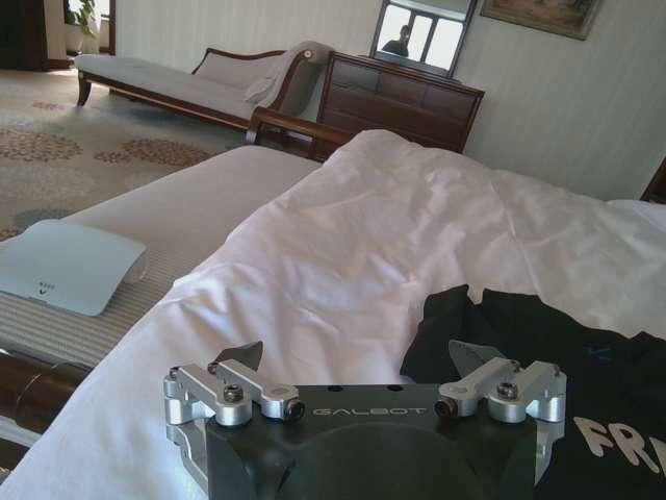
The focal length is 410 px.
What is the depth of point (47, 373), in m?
0.353
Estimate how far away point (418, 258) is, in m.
0.682
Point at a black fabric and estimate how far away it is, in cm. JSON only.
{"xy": [616, 372], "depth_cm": 51.1}
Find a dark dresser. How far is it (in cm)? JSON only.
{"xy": [427, 108], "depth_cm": 298.5}
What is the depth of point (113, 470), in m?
0.241
